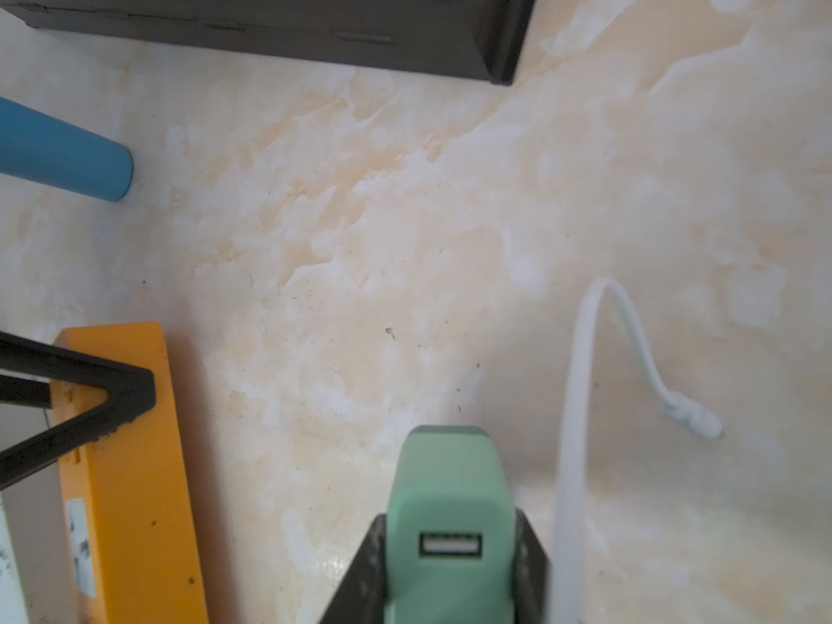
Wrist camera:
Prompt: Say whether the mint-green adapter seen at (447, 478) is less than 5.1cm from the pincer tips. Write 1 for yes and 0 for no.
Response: 1

